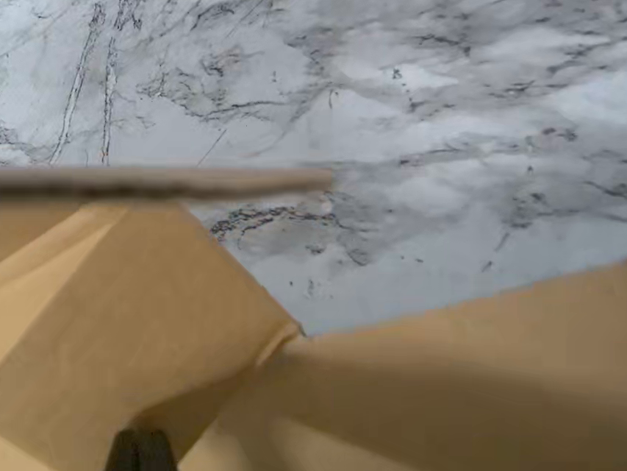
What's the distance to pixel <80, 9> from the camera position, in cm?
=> I'd estimate 32.8 cm.
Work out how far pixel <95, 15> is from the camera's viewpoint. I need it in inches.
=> The camera is 12.5 in from pixel <95, 15>.
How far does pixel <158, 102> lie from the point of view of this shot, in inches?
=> Pixel <158, 102> sits about 10.1 in away.
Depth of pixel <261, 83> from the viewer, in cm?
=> Looks like 23.6 cm.
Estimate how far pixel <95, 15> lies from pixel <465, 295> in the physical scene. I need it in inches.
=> About 11.5 in.
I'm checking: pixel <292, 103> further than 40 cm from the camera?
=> no
